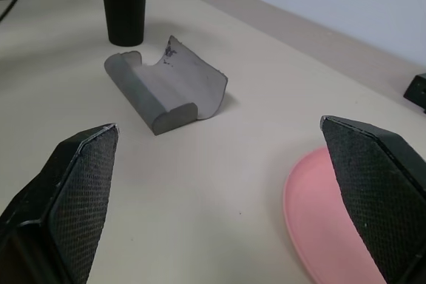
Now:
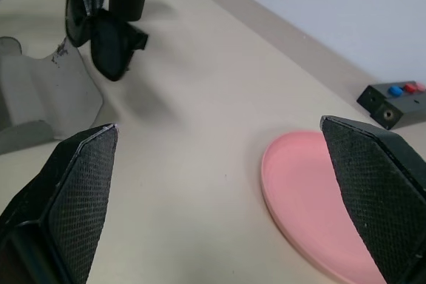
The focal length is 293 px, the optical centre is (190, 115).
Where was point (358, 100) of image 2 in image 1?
[405, 96]
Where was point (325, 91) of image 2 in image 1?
[361, 90]
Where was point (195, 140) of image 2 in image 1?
[203, 171]
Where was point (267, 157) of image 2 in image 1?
[293, 183]
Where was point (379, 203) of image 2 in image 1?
on the gripper
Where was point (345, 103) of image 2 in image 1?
[388, 101]
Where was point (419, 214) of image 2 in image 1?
on the gripper
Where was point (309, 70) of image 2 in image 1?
[339, 69]
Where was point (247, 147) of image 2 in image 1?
[268, 172]
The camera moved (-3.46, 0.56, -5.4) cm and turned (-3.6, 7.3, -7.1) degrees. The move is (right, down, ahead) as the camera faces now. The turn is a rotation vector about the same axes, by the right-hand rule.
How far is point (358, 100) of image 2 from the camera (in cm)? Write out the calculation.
Match in image 1: (405, 96)
Lens distortion: small
Without the rotation = (405, 96) rotated by (3.6, -7.3, 7.1) degrees = (355, 102)
Shift in x = 355 - 358 = -3 px, too small to triangulate
Estimated depth ≈ 53.1 cm
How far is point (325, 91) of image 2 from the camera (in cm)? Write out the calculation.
Match in image 1: (361, 90)
Lens distortion: small
Without the rotation = (361, 90) rotated by (3.6, -7.3, 7.1) degrees = (318, 91)
Shift in x = 318 - 325 = -7 px, too small to triangulate
Estimated depth ≈ 52.1 cm
